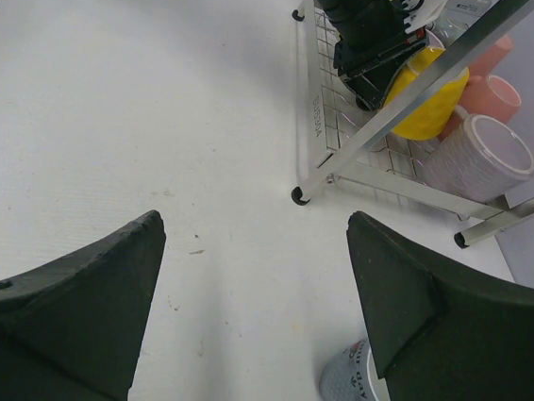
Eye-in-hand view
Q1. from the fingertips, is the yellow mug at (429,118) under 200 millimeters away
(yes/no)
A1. no

